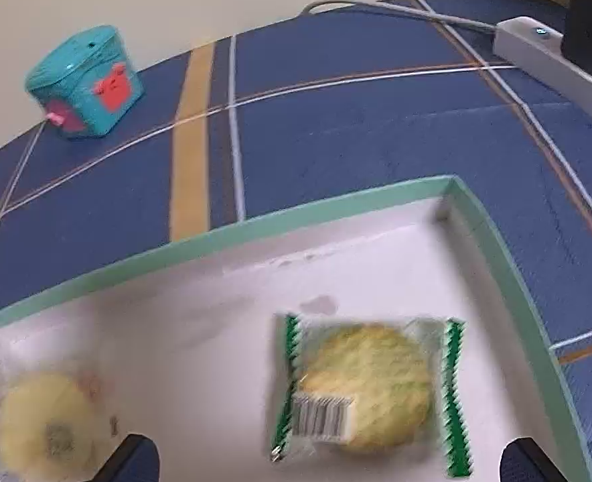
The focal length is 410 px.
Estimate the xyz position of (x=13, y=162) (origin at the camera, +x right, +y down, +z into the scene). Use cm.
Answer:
(-31.3, -10.2, 37.7)

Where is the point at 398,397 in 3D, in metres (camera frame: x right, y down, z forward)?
(0.037, 0.055, 0.136)

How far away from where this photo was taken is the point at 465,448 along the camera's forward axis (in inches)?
4.95

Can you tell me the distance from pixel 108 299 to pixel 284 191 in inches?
4.62

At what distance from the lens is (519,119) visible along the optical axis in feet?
0.80

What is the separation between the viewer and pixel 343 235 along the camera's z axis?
205 millimetres

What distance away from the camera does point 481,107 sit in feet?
0.84

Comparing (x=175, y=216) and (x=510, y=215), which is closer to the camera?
(x=510, y=215)

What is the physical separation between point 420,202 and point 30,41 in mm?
437

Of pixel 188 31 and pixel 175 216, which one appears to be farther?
pixel 188 31

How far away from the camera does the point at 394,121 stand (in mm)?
258

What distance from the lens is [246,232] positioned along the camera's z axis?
19.8cm

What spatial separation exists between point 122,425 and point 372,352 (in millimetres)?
127

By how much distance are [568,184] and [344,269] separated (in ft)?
0.48

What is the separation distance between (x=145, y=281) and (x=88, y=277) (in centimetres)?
3.3

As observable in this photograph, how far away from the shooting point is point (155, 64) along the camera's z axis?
0.41 m

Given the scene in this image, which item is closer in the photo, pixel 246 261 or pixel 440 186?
pixel 440 186

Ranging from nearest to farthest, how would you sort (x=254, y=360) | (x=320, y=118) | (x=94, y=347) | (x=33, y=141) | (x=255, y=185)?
1. (x=254, y=360)
2. (x=94, y=347)
3. (x=255, y=185)
4. (x=320, y=118)
5. (x=33, y=141)

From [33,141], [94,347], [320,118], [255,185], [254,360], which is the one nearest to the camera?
[254,360]

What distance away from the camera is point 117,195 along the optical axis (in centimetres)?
27.7

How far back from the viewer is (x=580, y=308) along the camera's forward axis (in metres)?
0.16

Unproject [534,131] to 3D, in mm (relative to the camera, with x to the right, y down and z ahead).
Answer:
(154, -79, 235)

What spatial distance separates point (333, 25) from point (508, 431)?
37.3cm
